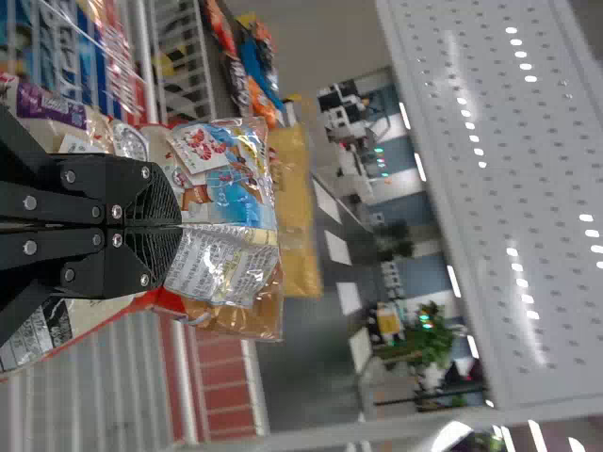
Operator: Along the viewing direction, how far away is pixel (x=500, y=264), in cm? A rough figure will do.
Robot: 37
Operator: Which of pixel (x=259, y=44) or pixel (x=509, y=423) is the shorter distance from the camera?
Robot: pixel (x=509, y=423)
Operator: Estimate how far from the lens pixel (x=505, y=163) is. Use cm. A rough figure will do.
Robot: 39
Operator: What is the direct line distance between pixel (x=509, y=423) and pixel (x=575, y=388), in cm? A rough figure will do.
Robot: 7
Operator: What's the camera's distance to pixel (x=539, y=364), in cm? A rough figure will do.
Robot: 35
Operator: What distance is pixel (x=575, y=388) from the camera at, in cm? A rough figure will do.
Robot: 34
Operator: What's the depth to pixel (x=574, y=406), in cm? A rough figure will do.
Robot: 34
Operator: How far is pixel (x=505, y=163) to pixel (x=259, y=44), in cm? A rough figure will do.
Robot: 150
